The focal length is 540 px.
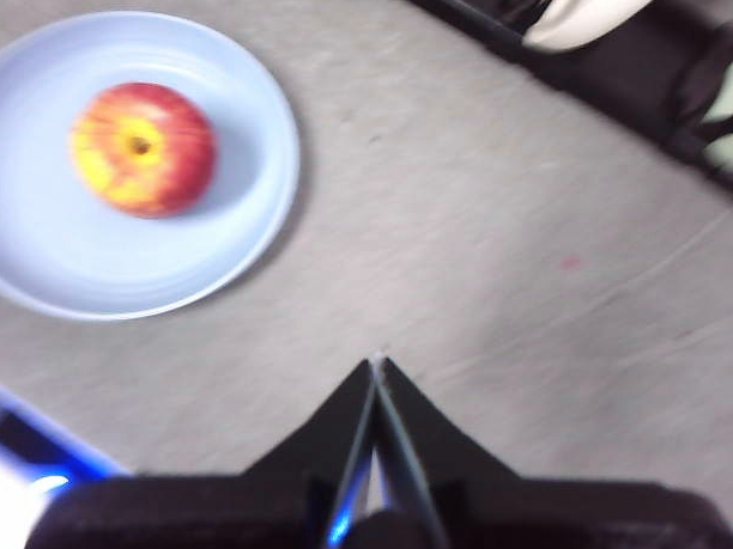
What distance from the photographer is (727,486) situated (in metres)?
0.34

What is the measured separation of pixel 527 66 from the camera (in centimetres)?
38.9

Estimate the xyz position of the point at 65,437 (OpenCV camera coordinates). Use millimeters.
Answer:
(-164, 89, 301)

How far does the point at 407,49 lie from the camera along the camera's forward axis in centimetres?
39.1

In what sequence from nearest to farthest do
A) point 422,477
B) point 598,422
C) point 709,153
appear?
point 422,477, point 598,422, point 709,153

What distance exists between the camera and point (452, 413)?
13.01 inches

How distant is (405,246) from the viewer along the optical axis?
0.35m

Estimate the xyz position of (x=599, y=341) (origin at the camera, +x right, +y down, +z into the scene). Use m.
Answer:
(0.153, 0.044, 0.353)

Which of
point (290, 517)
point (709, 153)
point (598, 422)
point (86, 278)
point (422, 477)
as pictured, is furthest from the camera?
point (709, 153)

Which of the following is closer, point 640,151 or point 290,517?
point 290,517

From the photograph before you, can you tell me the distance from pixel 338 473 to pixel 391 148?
1.028 ft

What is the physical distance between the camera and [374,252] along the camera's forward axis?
35.1cm

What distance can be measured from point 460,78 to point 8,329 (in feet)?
1.08

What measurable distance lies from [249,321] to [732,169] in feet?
1.13

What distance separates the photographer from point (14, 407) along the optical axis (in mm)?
301

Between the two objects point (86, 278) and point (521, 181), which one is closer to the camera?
point (86, 278)

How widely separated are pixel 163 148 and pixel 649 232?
32.1cm

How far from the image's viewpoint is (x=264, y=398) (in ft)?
1.05

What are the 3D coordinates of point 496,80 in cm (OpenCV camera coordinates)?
(9.5, -14.2, 39.3)

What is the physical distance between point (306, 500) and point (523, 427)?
1.001 feet

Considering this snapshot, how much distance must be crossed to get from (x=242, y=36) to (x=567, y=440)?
0.34 m

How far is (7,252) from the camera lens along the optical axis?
30.9cm

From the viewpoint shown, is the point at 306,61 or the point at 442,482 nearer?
the point at 442,482
